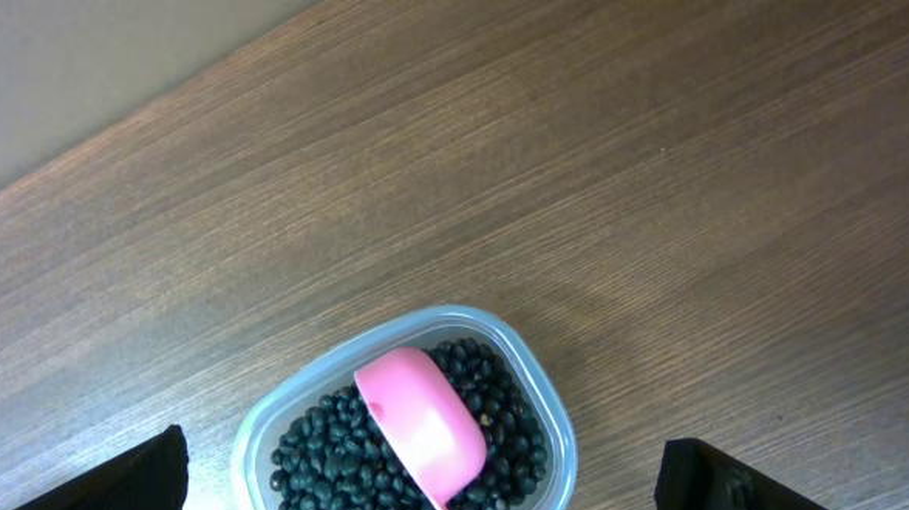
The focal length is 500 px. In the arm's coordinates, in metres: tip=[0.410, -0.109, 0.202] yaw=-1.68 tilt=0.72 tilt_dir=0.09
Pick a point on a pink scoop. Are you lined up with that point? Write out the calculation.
Pink scoop: pixel (430, 430)
Going straight down, the gripper lands at: (484, 437)
Offset right in the picture ≈ -0.021 m
Offset up in the picture ≈ 0.003 m
Picture right, in the arm's axes = (cos(yaw), sin(yaw)) = (cos(-1.68), sin(-1.68)) = (-0.109, -0.994)
Picture up, in the arm's axes = (-sin(yaw), cos(yaw)) = (0.994, -0.109)
Move = offset right · picture right + offset up · picture up = -0.021 · (-0.109, -0.994) + 0.003 · (0.994, -0.109) = (0.005, 0.021) m
Goal = tip + move = (0.410, -0.109) + (0.005, 0.021) = (0.415, -0.088) m
Length of the move = √(0.005² + 0.021²) = 0.022 m
Lined up (within 0.02 m)? 0.022 ≥ 0.02, so no
